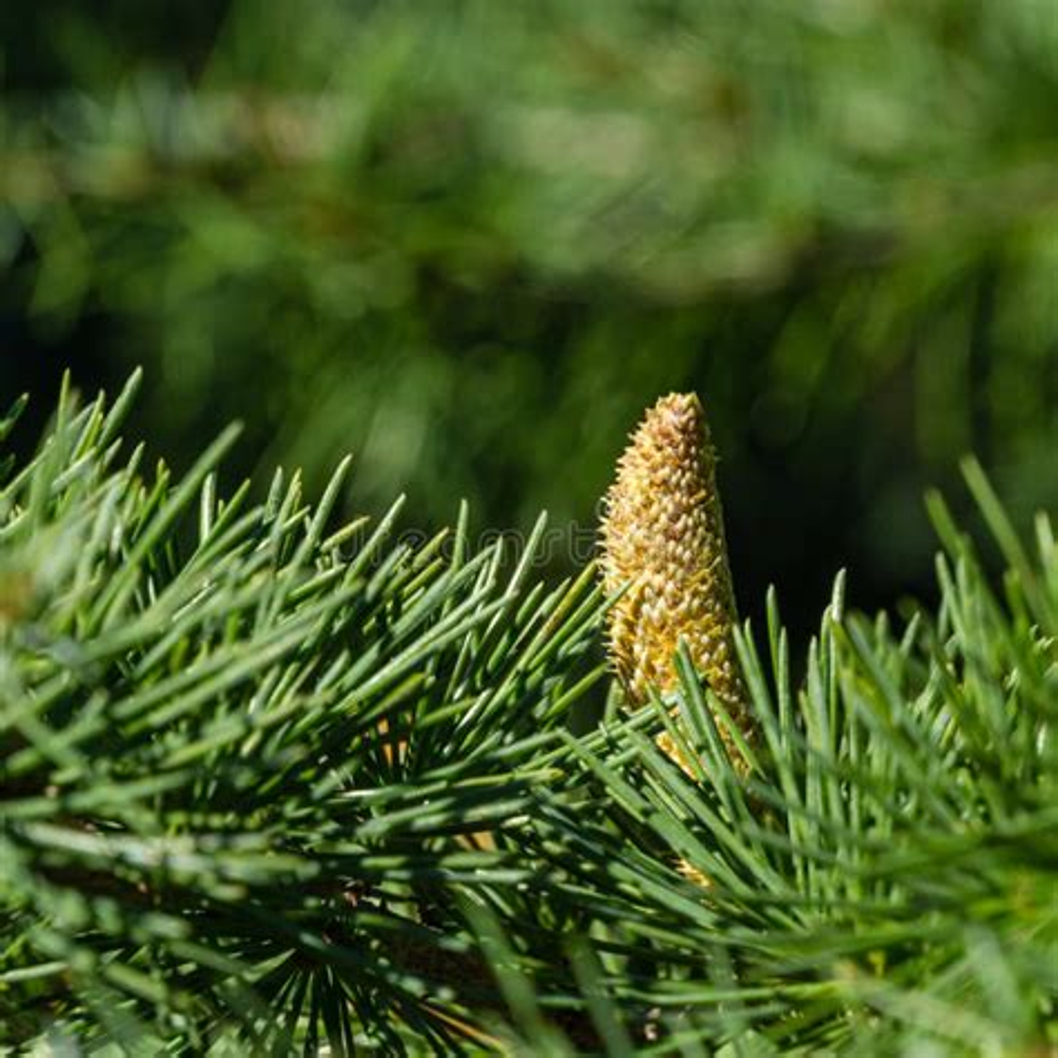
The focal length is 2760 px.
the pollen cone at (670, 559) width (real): 14 millimetres
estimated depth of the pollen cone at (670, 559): 313 millimetres
